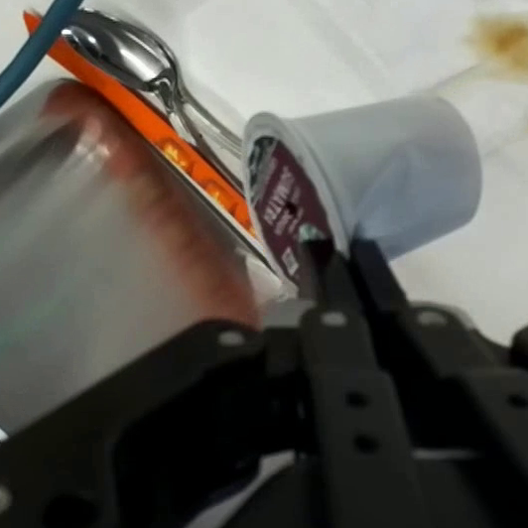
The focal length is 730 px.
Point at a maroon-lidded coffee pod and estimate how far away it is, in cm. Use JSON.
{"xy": [364, 171], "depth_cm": 16.7}
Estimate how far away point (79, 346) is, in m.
0.301
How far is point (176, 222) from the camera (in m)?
0.353
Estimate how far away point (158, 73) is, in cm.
31.1
